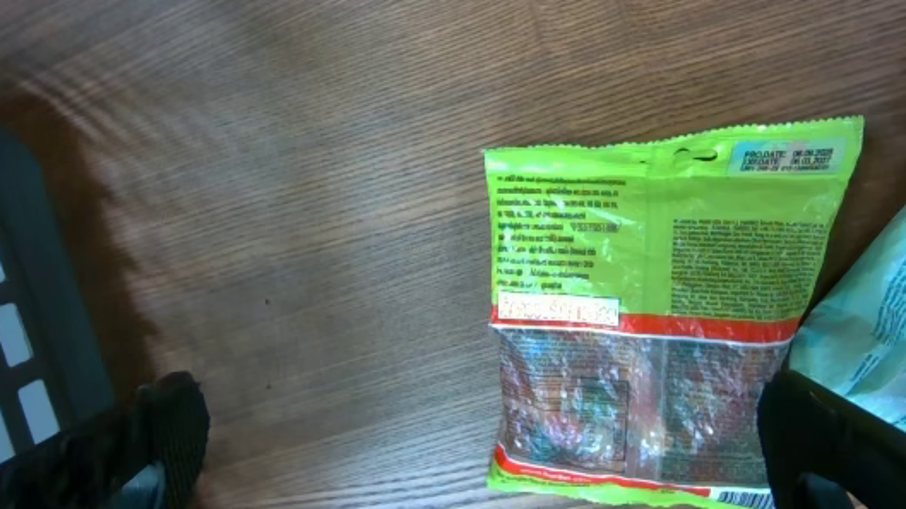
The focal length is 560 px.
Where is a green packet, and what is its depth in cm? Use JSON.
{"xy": [661, 235], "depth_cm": 21.8}
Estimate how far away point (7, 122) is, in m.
0.28
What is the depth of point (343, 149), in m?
0.26
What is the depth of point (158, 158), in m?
0.27
